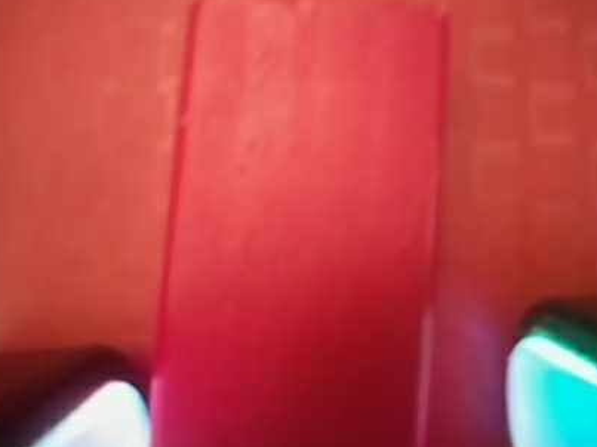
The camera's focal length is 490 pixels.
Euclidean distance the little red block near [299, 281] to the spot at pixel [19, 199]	45mm.
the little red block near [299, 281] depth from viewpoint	51mm.
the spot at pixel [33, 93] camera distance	70mm.
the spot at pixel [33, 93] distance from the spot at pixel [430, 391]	69mm.
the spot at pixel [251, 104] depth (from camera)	52mm.
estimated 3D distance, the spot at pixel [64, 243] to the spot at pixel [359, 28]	49mm.
